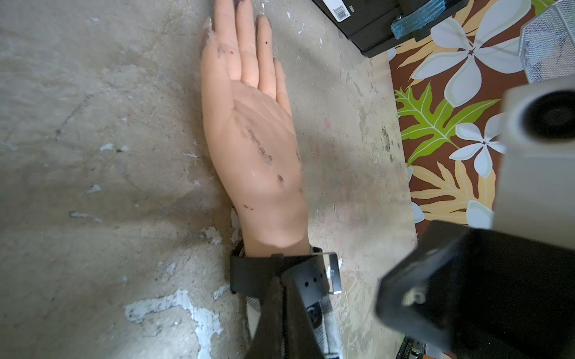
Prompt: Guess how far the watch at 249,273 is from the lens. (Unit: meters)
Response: Around 0.118 m.

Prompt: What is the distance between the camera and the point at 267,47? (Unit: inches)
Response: 6.4 in or so.

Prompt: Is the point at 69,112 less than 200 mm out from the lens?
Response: Yes.

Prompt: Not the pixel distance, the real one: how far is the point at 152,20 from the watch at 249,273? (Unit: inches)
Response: Somewhere around 6.2 in.

